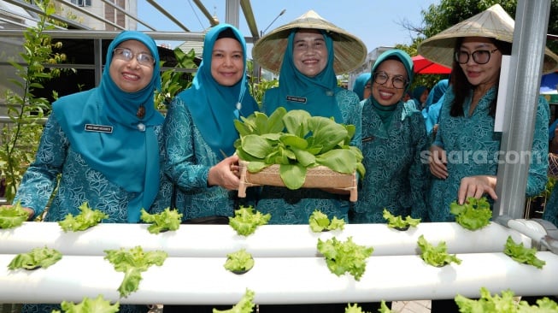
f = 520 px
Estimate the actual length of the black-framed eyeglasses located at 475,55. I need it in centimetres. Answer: 14.4
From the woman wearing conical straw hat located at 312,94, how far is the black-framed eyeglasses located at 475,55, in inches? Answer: 21.4
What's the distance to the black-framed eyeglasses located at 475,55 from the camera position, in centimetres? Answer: 168.6
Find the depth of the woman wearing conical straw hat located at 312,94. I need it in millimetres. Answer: 1749
